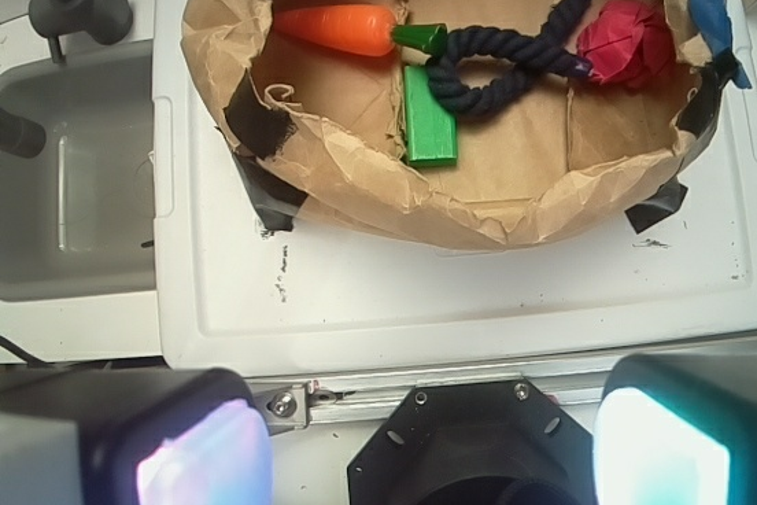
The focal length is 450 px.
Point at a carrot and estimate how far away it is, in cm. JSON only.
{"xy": [349, 28], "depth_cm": 26.7}
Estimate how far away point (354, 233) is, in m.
0.293
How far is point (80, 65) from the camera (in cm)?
33.6
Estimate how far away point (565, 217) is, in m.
0.167
